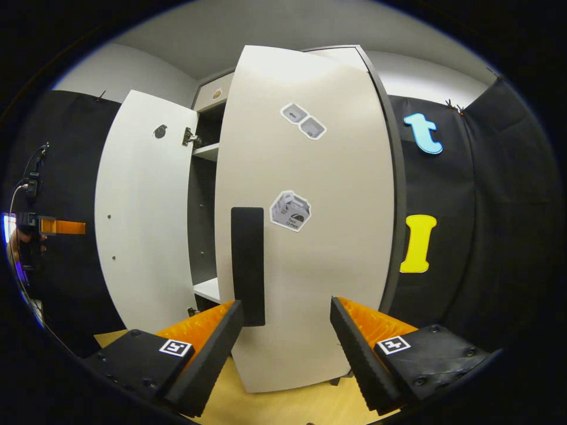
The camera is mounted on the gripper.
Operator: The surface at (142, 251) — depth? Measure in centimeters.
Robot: 33.8 cm
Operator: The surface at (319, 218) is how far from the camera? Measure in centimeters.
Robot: 23.5 cm
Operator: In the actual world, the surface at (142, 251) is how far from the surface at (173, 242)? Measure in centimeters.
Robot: 10.2 cm
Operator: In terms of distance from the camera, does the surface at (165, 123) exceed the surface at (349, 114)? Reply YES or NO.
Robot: YES
